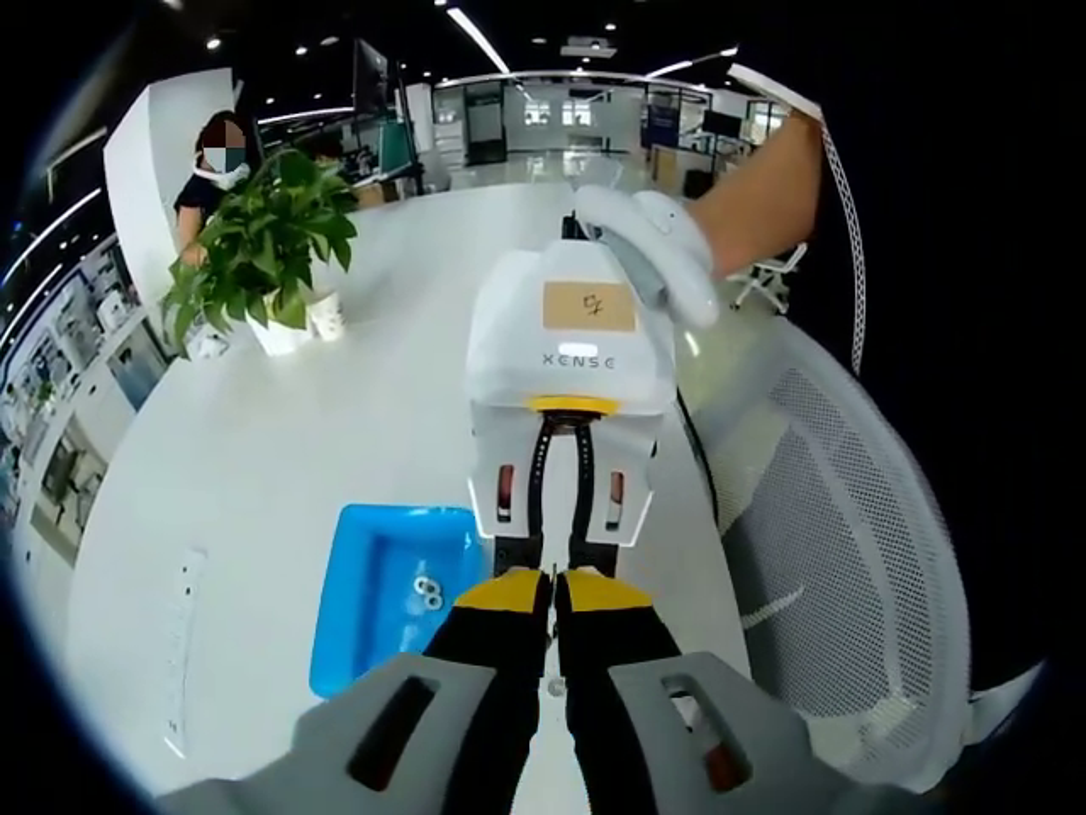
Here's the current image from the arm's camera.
Query: How far does the tan label extend at its longest in centimetres?
Result: 2.5
